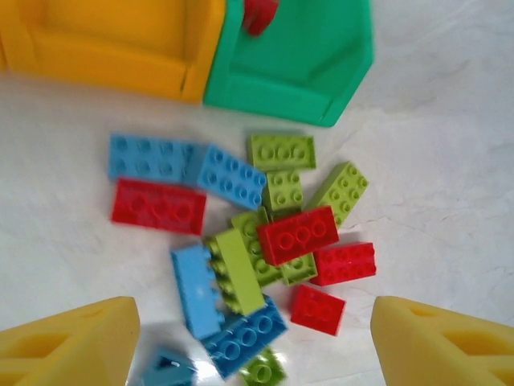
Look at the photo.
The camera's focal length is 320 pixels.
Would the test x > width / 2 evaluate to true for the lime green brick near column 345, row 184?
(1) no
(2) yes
(2)
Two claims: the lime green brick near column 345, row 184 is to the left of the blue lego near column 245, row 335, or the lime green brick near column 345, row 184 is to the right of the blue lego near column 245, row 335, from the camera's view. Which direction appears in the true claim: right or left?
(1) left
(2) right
(2)
